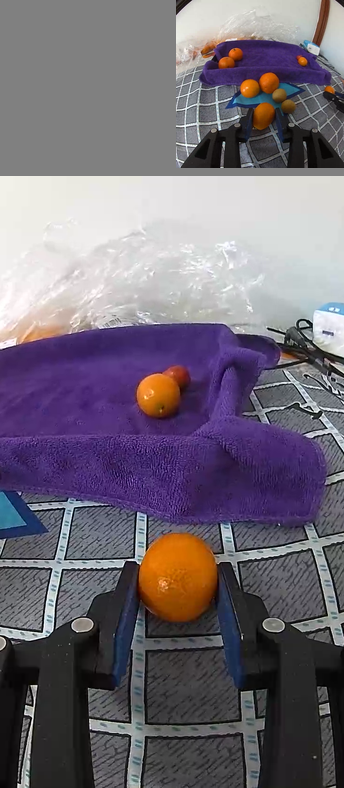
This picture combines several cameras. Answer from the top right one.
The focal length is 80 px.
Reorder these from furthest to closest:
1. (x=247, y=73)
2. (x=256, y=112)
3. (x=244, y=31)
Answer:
(x=244, y=31), (x=247, y=73), (x=256, y=112)

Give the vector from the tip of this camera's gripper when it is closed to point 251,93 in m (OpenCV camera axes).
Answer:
(-0.021, -0.027, 0.005)

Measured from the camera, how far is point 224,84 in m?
0.158

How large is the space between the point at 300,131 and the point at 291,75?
0.131 meters

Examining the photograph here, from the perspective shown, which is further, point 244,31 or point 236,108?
point 244,31

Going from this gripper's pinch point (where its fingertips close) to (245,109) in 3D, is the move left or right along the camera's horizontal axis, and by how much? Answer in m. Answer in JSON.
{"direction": "left", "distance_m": 0.031}

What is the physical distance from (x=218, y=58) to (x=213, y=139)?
20.0 cm

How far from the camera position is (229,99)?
13.9cm

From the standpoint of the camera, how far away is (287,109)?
0.121 metres

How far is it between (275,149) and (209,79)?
0.580 feet

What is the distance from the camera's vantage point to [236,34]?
31.8 centimetres

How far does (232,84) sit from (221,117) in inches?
2.81

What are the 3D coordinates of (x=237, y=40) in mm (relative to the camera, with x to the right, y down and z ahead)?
(-92, -175, 276)

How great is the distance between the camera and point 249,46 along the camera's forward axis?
0.288 m

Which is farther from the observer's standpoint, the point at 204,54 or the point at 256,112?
the point at 204,54

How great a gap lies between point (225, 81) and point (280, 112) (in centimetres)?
12.2

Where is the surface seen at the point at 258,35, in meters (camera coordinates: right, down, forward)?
(-0.009, -0.232, 0.330)

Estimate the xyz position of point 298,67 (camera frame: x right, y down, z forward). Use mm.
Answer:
(121, -57, 230)

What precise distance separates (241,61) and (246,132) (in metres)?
0.193

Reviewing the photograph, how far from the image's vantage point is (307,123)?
0.371 feet

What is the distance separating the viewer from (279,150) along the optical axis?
0.268ft

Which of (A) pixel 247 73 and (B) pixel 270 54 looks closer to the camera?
(A) pixel 247 73

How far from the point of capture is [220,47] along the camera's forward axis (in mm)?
226

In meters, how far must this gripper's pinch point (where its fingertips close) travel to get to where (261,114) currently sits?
0.030

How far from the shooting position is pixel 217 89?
0.151 m

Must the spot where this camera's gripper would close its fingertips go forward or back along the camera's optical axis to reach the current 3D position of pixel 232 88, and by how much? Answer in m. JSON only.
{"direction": "forward", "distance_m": 0.028}

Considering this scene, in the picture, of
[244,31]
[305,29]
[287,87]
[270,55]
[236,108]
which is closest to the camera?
[236,108]
